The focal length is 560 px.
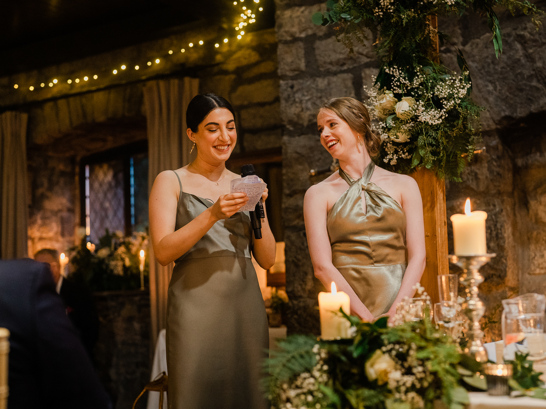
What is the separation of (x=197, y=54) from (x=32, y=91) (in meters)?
2.20

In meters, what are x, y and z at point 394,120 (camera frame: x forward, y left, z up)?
(2.54, -0.55, 0.38)

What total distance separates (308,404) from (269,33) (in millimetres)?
4378

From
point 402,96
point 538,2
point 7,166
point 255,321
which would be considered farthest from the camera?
point 7,166

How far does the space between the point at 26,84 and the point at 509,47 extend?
17.4 ft

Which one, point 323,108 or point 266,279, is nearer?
point 323,108

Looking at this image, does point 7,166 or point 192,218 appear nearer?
point 192,218

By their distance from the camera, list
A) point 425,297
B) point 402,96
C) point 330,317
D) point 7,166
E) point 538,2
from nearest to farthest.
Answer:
point 330,317, point 425,297, point 402,96, point 538,2, point 7,166

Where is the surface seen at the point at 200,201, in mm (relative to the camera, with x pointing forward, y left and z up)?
(2196, 285, 11)

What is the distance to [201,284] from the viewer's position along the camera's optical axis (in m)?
2.12

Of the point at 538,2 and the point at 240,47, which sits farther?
the point at 240,47

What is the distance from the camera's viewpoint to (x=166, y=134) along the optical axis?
5.46m

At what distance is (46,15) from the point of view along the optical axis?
539cm

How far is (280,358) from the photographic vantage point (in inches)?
47.2

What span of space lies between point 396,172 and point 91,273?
3868 mm

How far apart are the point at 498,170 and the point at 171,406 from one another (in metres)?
2.32

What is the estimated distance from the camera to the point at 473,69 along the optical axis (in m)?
3.30

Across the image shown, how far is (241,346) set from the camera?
2113 mm

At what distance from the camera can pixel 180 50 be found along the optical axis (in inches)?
218

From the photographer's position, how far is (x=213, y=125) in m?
2.25

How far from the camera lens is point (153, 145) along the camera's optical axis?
5.50m

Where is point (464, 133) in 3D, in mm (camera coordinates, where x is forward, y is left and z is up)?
(2508, -863, 319)

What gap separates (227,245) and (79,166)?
5.25m
